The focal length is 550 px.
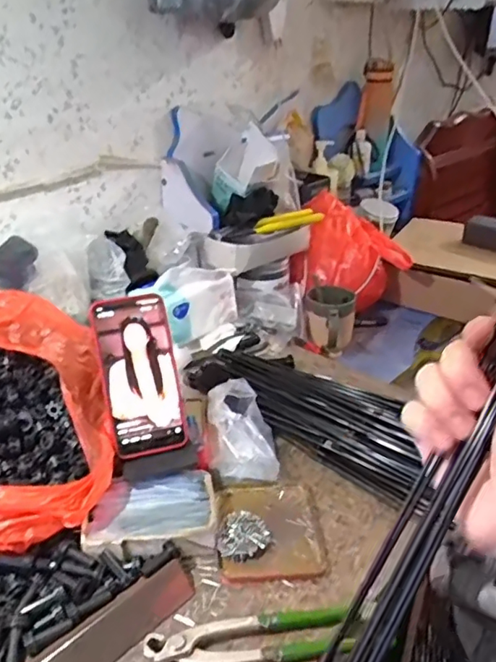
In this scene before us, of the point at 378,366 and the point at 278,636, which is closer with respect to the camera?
the point at 278,636

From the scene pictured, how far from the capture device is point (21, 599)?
1.541ft

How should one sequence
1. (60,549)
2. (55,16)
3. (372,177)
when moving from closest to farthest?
(60,549) → (55,16) → (372,177)

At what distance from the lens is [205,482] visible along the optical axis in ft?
1.879

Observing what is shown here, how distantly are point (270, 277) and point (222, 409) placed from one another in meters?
0.396

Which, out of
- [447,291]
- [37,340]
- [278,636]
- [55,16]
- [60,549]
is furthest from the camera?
[447,291]

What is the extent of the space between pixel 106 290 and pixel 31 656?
0.520 metres

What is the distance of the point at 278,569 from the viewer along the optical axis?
0.510 meters

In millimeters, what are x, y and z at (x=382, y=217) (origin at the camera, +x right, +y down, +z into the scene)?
(284, -238, 1194)

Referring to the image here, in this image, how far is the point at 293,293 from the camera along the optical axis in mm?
950

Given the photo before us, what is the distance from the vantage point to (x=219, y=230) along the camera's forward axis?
94.5 cm

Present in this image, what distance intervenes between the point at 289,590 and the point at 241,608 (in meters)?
0.046

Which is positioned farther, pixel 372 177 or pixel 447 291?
pixel 372 177

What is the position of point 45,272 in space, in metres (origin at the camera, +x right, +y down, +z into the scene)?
(-0.280, -0.081, 0.754)

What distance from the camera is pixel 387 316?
1096 millimetres

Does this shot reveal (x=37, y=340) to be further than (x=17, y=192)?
No

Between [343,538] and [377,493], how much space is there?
7.2 centimetres

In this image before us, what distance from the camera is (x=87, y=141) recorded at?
2.843 feet

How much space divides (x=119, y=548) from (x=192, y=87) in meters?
0.806

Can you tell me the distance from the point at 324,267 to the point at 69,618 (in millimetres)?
721

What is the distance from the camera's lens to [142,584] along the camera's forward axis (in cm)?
47.4

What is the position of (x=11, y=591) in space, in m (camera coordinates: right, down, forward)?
(-0.212, 0.234, 0.472)

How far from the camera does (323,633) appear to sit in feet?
1.482
